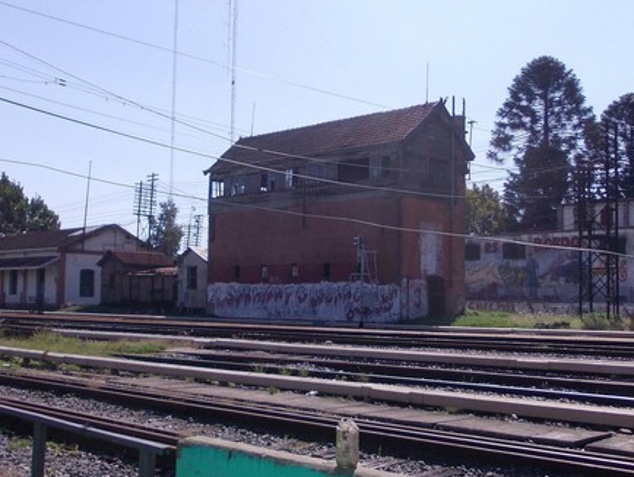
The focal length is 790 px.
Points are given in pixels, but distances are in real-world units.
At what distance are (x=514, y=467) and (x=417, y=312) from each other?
33.7 metres

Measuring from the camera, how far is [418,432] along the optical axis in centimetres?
986

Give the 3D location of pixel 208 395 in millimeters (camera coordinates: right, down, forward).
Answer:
(-1885, 2725, 13831)

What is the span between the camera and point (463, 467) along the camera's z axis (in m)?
8.69

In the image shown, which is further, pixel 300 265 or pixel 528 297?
pixel 528 297

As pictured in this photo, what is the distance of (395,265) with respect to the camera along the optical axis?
135 feet

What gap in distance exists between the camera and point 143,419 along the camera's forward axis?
39.5ft

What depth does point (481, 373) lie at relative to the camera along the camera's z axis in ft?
50.6

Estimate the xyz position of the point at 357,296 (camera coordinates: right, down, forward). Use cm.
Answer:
(212, 304, 4167)

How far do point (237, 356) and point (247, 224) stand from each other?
95.7 feet

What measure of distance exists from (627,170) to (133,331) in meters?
60.8

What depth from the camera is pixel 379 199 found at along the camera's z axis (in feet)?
139

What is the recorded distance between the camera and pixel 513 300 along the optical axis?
59188mm

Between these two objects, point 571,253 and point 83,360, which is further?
point 571,253

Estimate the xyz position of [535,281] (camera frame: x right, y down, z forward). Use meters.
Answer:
(16.93, 3.34, 60.96)

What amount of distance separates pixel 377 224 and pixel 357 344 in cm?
1917

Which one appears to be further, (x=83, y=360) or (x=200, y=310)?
(x=200, y=310)

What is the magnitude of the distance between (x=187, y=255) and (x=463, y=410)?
4255 cm

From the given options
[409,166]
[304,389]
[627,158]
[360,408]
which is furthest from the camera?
[627,158]

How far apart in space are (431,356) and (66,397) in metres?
8.33

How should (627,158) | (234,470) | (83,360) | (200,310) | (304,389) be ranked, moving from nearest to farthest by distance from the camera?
(234,470), (304,389), (83,360), (200,310), (627,158)

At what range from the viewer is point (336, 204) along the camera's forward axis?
44398 millimetres

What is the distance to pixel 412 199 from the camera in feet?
139
